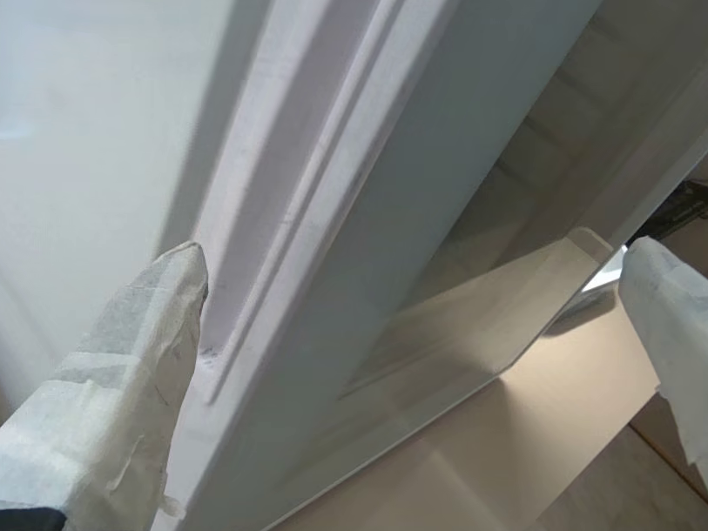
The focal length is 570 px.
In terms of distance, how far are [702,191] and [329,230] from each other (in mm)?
1800

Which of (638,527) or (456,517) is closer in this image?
(456,517)

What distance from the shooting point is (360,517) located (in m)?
0.36

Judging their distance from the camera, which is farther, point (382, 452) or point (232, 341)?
point (382, 452)

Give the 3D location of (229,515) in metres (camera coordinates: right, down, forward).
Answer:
(-0.053, 0.108, 0.243)

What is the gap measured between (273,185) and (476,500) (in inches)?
14.22

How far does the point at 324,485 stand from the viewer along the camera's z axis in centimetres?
34.7

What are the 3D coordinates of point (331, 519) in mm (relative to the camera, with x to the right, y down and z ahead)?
(-14, 161, 355)

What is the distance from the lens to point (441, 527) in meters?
0.39

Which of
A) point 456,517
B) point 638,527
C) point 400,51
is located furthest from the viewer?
point 638,527

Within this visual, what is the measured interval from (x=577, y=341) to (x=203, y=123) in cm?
61.9

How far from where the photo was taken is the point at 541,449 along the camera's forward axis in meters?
0.49

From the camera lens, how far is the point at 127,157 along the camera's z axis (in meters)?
0.16

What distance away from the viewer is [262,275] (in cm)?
14.2

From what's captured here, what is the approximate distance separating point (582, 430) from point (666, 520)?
169.3 centimetres

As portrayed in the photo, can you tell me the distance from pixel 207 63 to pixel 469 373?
0.35 metres

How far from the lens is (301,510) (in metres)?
0.35

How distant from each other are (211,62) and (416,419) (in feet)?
1.06

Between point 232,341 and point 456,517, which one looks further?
point 456,517

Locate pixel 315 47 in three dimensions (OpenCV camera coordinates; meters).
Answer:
(-0.007, -0.042, 0.113)

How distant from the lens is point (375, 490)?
38.5 cm

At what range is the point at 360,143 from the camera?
0.12 meters

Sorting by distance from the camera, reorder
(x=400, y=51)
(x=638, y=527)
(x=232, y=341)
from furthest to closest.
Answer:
(x=638, y=527) → (x=232, y=341) → (x=400, y=51)
